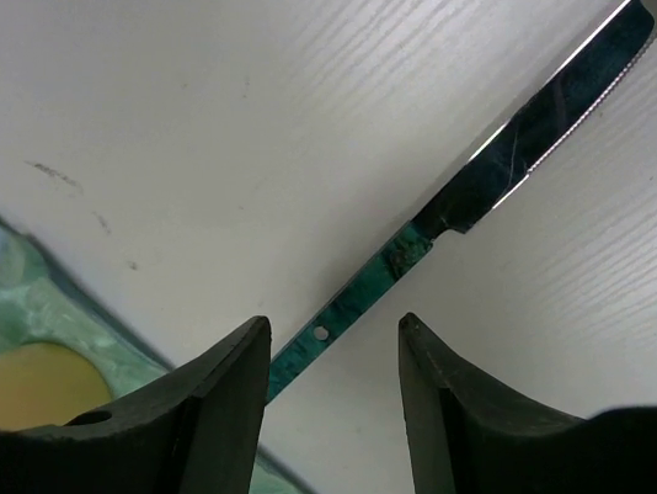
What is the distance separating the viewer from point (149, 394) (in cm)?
8.9

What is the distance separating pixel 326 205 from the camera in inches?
7.20

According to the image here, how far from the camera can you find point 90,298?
227 mm

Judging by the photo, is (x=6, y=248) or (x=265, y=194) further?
(x=6, y=248)

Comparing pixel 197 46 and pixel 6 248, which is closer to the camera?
pixel 197 46

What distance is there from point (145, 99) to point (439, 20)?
0.364 feet

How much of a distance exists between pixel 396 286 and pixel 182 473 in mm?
125

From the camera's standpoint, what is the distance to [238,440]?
108 mm

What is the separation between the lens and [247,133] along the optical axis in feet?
0.595

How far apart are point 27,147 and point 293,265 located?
123 millimetres

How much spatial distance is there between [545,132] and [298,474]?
0.187 m

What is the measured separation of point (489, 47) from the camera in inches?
5.95

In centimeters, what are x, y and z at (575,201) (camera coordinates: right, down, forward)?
(8.3, -1.5, 16.1)

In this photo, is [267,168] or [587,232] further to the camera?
[267,168]

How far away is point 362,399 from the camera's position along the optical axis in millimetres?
209

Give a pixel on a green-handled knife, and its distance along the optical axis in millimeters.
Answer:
[533,136], 155 millimeters

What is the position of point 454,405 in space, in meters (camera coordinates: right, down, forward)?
(0.021, 0.026, 0.079)

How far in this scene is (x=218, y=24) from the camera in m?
0.171
